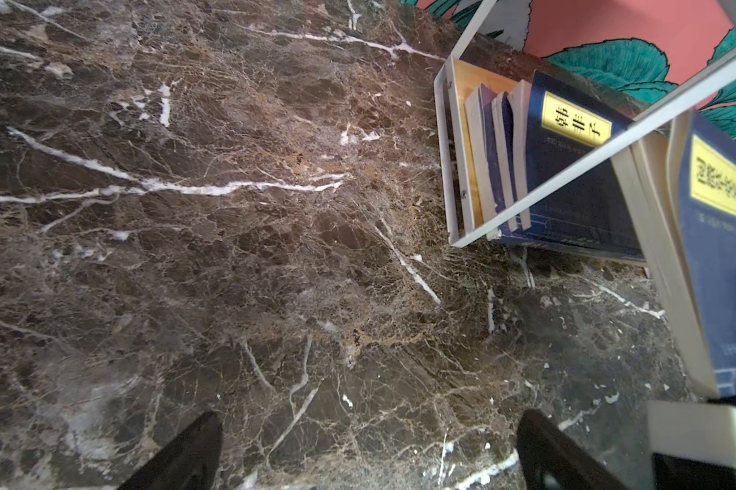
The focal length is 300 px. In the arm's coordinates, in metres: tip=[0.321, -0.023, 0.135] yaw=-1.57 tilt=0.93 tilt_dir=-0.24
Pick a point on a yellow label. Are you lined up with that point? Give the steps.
Yellow label: at (720, 182)
Spot straight below the gripper: (305, 415)
Error right in the picture ≈ 0.223 m
Error up in the picture ≈ 0.121 m
Picture right, in the arm's axes = (cos(yaw), sin(yaw)) = (cos(-1.57), sin(-1.57)) = (0.001, -1.000)
Picture up, in the arm's axes = (-sin(yaw), cos(yaw)) = (1.000, 0.001)
Move = error right × picture right + error up × picture up = 0.223 × (0.001, -1.000) + 0.121 × (1.000, 0.001) = (0.121, -0.223) m
Target = tip + move = (0.321, -0.023) + (0.121, -0.223) = (0.442, -0.246) m
Distance to move = √(0.121² + (-0.223)²) = 0.254 m
Lined up (within 0.02 m)? 0.254 ≥ 0.02, so no
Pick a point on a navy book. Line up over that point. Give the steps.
Navy book: at (583, 215)
Spot straight below the gripper: (305, 415)
Error right in the picture ≈ 0.217 m
Error up in the picture ≈ 0.143 m
Picture right, in the arm's axes = (cos(yaw), sin(yaw)) = (cos(-1.57), sin(-1.57)) = (0.001, -1.000)
Picture up, in the arm's axes = (-sin(yaw), cos(yaw)) = (1.000, 0.001)
Move = error right × picture right + error up × picture up = 0.217 × (0.001, -1.000) + 0.143 × (1.000, 0.001) = (0.143, -0.217) m
Target = tip + move = (0.321, -0.023) + (0.143, -0.217) = (0.464, -0.240) m
Distance to move = √(0.143² + (-0.217)²) = 0.260 m
Already lined up (within 0.02 m)? 0.260 ≥ 0.02, so no
